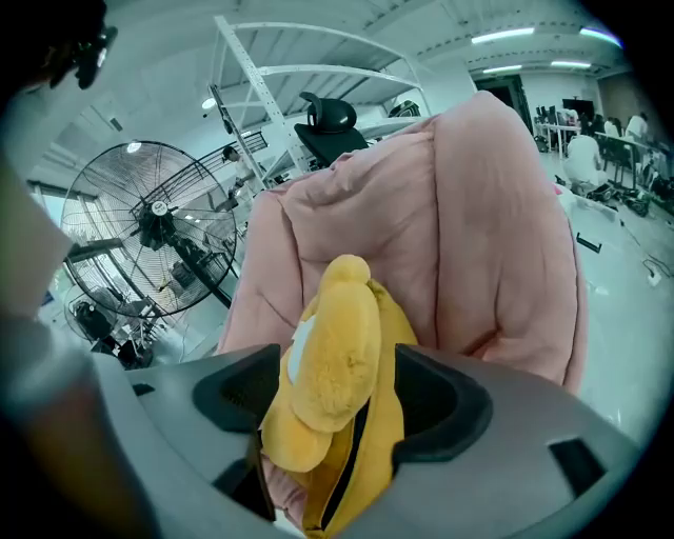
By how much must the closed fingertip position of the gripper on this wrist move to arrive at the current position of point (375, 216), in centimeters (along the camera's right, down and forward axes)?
(8.1, -14.0, 16.2)

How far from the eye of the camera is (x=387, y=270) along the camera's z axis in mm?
298

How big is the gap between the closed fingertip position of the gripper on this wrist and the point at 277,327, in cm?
35.5

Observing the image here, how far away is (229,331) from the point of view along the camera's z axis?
36.7 centimetres

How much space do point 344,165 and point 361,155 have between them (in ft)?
0.128

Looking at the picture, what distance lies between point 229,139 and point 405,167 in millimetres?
5678

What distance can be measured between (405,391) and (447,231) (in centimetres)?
21.7

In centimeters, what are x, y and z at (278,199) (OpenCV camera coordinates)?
(-16.1, -19.4, 43.2)

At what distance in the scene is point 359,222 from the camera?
0.947 feet

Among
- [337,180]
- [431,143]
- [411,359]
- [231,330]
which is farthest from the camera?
[231,330]

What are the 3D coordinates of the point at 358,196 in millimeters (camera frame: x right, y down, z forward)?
(45, -125, 271)

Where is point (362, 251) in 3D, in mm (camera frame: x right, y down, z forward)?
(58, -30, 314)

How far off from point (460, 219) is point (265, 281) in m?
0.439

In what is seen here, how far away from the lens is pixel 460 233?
6.77 inches

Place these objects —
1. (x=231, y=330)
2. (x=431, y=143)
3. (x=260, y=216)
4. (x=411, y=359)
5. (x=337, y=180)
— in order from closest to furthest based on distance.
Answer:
(x=411, y=359), (x=431, y=143), (x=337, y=180), (x=231, y=330), (x=260, y=216)

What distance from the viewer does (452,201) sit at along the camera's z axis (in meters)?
0.180

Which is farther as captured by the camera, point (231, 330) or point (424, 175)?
point (231, 330)

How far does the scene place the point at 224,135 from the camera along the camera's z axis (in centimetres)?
322.8

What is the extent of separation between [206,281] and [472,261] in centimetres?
89.1

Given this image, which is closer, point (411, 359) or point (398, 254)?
point (411, 359)

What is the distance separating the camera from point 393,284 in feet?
0.950

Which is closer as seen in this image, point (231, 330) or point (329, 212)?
point (329, 212)

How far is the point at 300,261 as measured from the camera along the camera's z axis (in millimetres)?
435

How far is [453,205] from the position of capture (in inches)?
7.05

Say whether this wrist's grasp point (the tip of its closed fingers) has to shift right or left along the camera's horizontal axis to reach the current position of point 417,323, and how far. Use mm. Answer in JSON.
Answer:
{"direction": "right", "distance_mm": 155}

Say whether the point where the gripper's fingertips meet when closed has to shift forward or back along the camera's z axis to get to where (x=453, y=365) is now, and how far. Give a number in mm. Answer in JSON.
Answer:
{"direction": "back", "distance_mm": 58}

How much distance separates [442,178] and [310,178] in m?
0.278
